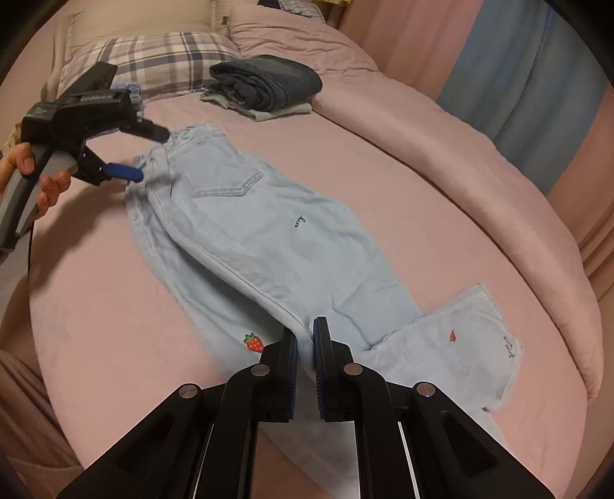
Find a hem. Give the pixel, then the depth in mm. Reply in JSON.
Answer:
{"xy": [480, 338], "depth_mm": 205}

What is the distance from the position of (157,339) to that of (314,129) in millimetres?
457

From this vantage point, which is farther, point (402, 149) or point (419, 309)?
point (402, 149)

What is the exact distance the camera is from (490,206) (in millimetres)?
350

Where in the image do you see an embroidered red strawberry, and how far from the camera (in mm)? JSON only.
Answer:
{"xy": [254, 342], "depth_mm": 156}

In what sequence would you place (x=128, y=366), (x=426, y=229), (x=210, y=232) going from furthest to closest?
(x=426, y=229)
(x=210, y=232)
(x=128, y=366)

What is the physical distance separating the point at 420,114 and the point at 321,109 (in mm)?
386

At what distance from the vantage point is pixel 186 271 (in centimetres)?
17.5

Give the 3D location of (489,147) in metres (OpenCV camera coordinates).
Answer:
(0.730, -0.448, 0.639)

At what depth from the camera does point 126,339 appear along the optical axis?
13.4cm

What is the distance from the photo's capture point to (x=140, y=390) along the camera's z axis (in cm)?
11.7

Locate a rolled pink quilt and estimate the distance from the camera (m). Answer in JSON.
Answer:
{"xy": [441, 154], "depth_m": 0.386}

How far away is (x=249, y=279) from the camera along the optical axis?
13.2cm

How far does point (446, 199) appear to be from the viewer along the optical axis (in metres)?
0.404

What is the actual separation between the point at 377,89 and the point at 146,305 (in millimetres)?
915

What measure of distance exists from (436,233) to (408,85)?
1.016 m

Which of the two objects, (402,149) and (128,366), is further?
(402,149)

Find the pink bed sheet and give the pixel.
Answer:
[96,307]

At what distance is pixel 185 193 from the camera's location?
0.210m

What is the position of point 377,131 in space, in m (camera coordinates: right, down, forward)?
(0.156, -0.275, 0.436)

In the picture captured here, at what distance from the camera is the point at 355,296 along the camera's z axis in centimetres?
19.9

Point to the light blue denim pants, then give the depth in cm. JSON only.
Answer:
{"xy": [246, 230], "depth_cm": 20.3}

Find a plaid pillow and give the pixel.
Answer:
(165, 61)
